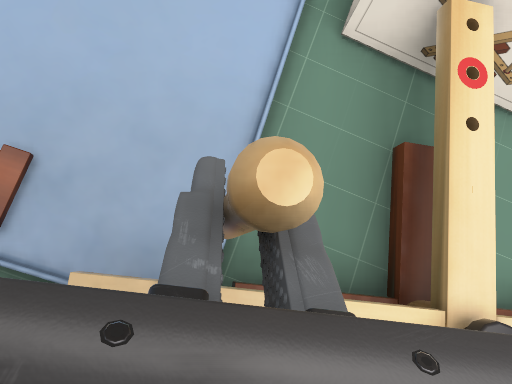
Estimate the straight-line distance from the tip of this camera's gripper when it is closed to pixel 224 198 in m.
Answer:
0.031

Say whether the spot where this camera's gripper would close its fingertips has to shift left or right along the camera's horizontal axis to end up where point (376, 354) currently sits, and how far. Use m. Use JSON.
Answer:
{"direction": "right", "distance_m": 0.026}

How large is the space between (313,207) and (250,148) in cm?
1.9

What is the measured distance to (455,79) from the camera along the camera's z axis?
0.276m

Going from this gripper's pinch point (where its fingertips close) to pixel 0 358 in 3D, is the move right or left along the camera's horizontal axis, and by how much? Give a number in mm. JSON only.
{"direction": "left", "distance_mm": 27}

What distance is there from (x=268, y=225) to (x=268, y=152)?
0.050 ft

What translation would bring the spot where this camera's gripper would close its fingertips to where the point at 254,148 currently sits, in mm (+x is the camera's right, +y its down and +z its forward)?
(6, -6, -72)

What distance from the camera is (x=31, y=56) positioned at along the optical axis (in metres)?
0.294

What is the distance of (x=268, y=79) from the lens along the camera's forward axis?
32.5cm

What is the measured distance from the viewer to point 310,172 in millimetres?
78

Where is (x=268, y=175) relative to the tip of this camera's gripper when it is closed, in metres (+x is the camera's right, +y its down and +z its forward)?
(0.009, 0.000, -0.076)

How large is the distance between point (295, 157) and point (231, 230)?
62 mm

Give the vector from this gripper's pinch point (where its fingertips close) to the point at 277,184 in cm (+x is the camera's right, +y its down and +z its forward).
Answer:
(1.0, 0.2, -7.6)

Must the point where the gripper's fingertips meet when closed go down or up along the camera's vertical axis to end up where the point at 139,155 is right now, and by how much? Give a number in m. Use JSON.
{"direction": "up", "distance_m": 0.025}

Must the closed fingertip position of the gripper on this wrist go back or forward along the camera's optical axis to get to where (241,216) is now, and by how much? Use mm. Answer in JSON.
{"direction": "back", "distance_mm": 69}

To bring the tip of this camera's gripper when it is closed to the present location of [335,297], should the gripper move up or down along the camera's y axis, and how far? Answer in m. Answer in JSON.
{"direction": "down", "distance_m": 0.029}

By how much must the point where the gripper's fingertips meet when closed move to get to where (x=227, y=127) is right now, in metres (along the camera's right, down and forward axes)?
(-0.017, -0.050, 0.159)

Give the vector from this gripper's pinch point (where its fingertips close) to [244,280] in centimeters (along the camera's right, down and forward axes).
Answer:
(-0.3, 7.3, 14.5)

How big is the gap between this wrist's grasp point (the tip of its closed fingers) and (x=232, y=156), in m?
0.158

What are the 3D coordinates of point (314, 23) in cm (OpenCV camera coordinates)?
(5.4, -15.5, 34.7)
